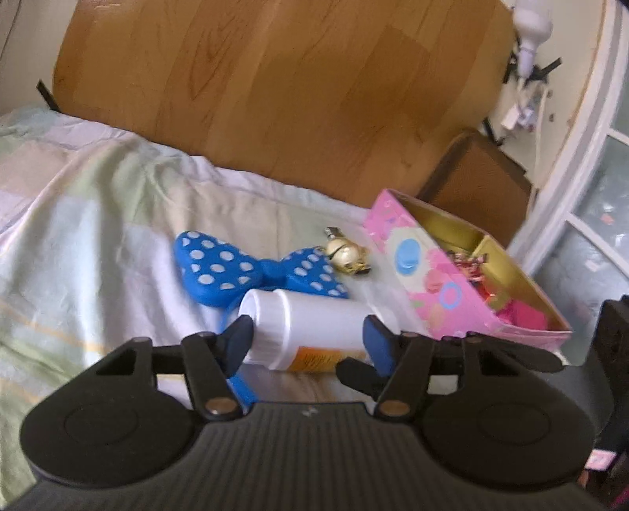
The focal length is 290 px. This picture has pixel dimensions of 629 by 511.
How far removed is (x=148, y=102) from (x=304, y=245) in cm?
32.8

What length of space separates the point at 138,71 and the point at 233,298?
0.387m

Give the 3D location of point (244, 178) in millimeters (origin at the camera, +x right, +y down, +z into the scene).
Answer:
(-94, -113, 423)

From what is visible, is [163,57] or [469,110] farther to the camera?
[469,110]

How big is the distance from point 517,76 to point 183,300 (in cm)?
68.5

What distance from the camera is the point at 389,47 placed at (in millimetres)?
359

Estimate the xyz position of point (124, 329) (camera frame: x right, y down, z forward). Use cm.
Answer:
(-11.0, 4.5, 14.8)

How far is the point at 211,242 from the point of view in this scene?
0.754ft

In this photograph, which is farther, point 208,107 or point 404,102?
point 404,102

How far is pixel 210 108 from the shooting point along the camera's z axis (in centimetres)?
38.6

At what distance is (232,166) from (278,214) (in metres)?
0.154

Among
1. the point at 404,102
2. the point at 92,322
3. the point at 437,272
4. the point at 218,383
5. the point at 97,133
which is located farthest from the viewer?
the point at 404,102

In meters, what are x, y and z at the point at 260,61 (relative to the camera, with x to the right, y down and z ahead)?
(-0.068, -0.277, 0.354)

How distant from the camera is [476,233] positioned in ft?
1.806

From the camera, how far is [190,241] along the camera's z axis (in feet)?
0.724

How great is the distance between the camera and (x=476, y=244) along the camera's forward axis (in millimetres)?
567

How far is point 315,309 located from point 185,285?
0.316ft

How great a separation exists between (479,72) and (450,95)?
85 mm

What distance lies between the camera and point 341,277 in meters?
0.307

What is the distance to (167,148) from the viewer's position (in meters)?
0.393

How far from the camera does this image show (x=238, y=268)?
0.715 ft

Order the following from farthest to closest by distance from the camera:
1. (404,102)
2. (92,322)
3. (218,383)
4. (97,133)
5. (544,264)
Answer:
1. (544,264)
2. (404,102)
3. (97,133)
4. (92,322)
5. (218,383)

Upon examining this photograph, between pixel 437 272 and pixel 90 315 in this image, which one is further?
pixel 437 272
